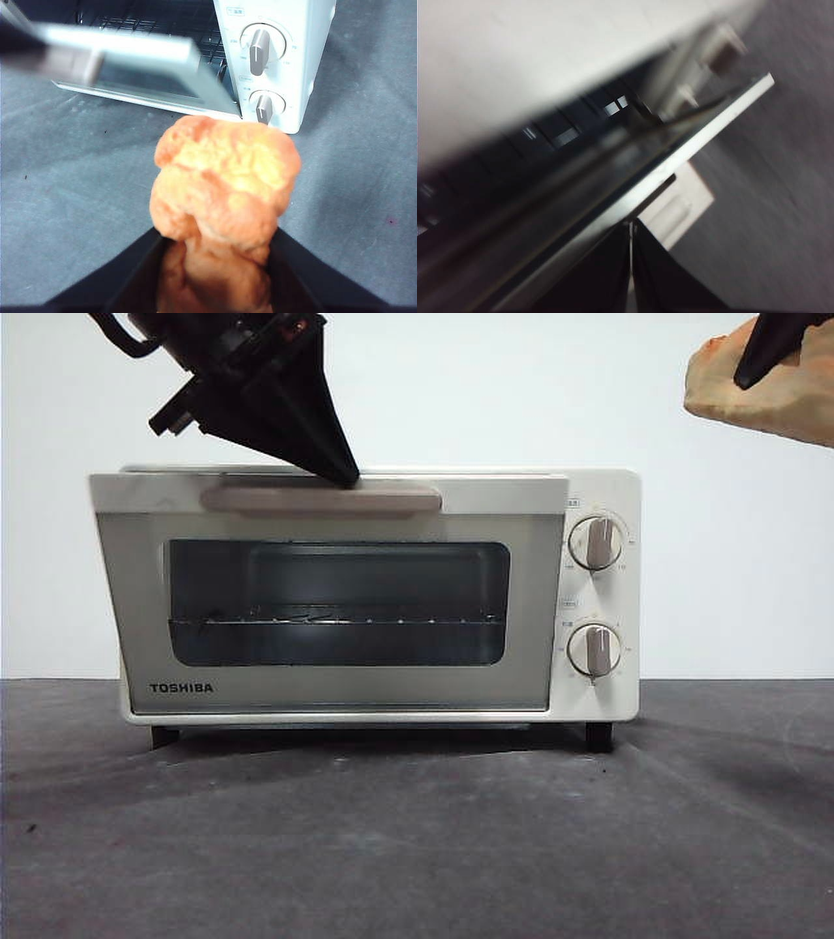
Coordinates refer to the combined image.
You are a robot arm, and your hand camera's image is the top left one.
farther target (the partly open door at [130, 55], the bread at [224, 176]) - The partly open door.
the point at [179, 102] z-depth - 37.1 centimeters.
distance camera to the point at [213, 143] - 10.1 centimeters.
